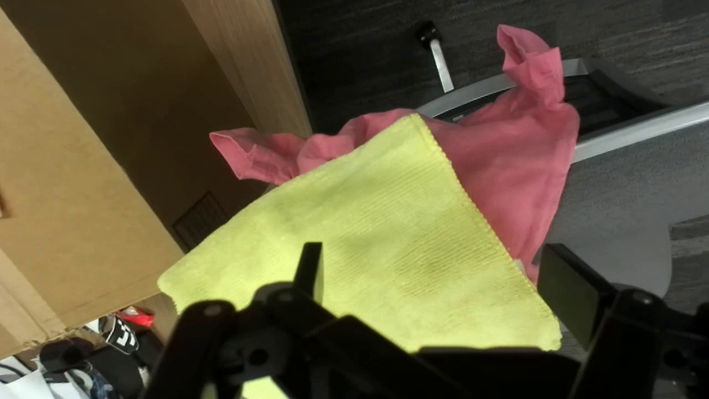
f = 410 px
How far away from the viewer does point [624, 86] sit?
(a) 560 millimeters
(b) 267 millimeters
a
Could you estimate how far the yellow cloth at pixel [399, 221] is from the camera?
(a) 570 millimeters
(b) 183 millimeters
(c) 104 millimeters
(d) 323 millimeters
b
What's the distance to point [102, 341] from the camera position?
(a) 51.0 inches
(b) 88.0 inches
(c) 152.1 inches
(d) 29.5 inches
d
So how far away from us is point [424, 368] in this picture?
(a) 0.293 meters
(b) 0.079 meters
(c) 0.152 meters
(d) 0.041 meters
b
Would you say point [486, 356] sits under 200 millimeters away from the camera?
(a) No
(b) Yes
b
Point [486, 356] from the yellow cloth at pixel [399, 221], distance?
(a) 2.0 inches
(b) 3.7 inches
b
